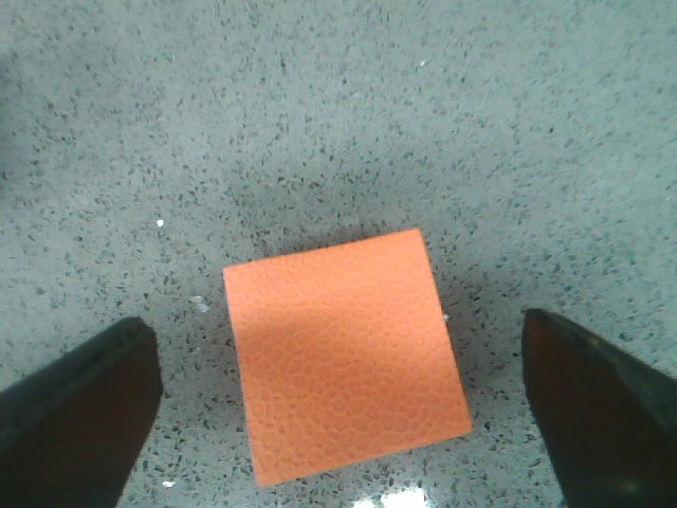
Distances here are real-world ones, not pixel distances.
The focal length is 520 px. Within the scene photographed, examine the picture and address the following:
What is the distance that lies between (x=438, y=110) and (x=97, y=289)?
0.163m

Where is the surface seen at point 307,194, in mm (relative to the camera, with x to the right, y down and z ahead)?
(-14, -16, 223)

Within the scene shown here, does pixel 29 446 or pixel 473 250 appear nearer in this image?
pixel 29 446

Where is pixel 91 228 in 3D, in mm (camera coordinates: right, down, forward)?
(-102, -1, 215)

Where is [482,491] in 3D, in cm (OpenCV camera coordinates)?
(5.2, 9.5, 19.1)

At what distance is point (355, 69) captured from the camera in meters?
0.240

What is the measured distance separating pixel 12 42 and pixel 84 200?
8.5 centimetres

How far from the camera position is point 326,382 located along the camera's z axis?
0.143 m

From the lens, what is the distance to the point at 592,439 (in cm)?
7.9

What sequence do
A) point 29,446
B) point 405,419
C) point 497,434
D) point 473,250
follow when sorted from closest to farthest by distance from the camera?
point 29,446 < point 405,419 < point 497,434 < point 473,250

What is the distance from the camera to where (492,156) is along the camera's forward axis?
230 millimetres

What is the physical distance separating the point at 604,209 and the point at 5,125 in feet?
0.852

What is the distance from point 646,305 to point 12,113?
280 mm

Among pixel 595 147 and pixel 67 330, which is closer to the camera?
pixel 67 330

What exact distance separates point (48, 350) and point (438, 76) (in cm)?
20.0

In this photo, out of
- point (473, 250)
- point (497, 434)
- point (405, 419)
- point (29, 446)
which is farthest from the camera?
point (473, 250)

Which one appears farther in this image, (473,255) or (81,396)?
(473,255)

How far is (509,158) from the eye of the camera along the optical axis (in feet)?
0.753

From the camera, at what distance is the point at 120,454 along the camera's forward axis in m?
0.085

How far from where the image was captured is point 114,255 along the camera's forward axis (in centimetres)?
21.2

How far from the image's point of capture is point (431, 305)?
0.151 meters

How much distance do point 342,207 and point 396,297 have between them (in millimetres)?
79

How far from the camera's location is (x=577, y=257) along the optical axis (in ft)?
0.715
